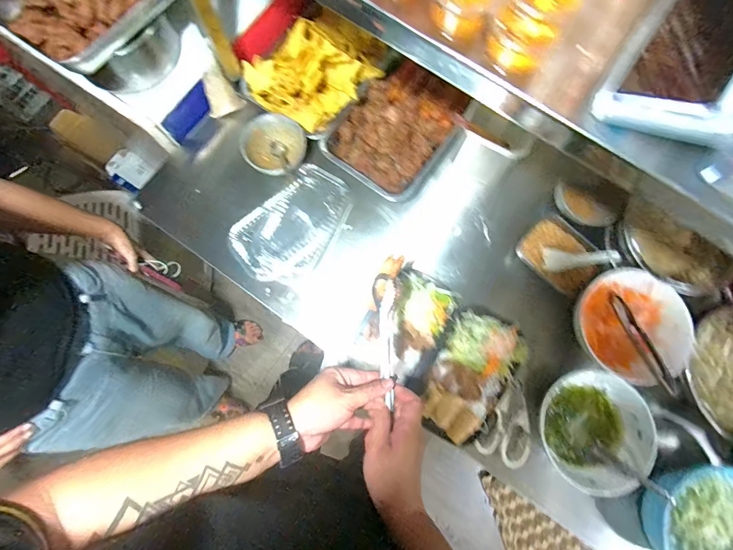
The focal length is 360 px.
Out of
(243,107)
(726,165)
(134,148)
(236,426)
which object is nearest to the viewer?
(726,165)

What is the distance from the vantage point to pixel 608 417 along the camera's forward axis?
58.9cm

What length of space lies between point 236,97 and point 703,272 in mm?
906

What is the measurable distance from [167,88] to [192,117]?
6.2cm

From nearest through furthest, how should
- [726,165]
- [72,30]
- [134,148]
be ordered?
[726,165], [72,30], [134,148]

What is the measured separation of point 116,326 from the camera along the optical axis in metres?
0.636

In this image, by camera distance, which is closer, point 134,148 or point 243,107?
point 243,107

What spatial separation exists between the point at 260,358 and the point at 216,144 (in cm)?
89.3

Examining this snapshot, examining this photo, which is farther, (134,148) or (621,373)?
(134,148)

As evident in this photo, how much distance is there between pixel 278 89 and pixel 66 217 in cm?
46.5

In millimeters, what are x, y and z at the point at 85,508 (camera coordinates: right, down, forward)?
(-239, 198, 303)

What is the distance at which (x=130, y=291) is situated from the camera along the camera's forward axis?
0.703m

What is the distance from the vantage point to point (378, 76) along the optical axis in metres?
0.696

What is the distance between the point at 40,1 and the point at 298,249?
21.45 inches

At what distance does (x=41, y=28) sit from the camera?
0.528 metres

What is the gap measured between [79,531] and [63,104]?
1998 millimetres

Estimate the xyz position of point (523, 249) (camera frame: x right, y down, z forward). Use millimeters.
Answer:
(285, -46, 650)

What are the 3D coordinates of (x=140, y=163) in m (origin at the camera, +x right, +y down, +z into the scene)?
(-0.765, -0.379, 1.211)

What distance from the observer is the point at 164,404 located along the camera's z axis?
0.826 metres

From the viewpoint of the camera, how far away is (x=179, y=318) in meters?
0.906

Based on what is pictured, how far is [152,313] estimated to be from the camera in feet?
2.567

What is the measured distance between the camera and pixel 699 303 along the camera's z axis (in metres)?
0.594

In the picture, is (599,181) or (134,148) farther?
(134,148)
